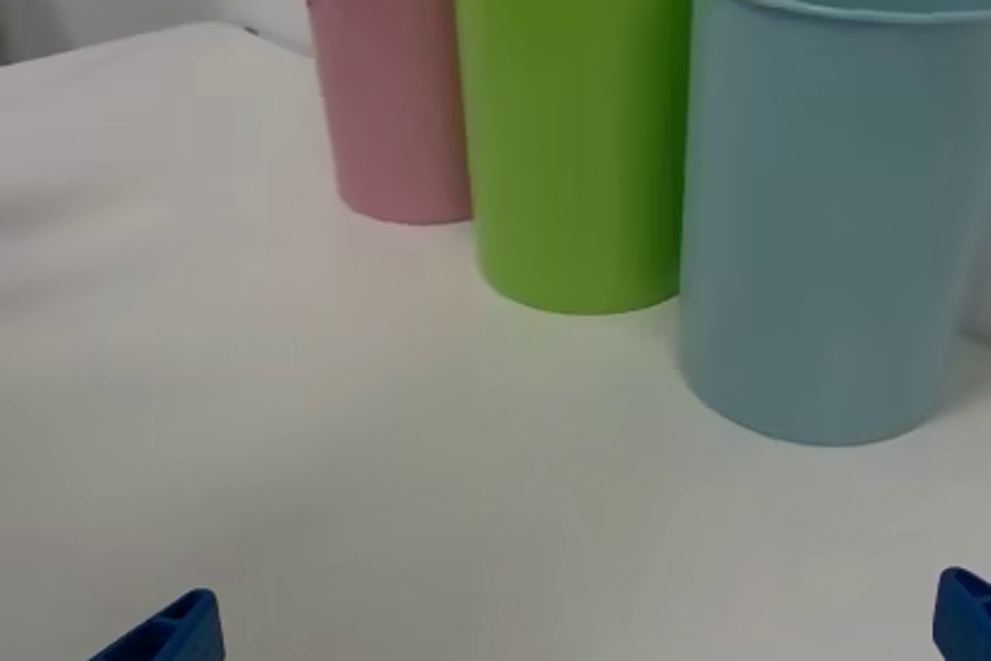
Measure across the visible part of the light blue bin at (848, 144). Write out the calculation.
True size ~ 13.8 cm
Opposite edges: (689, 182), (990, 191)
Apparent size = sqrt((990 - 689)**2 + (191 - 182)**2) = 301 px
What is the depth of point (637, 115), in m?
0.520
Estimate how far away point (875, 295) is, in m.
0.439
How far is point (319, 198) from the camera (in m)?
0.724
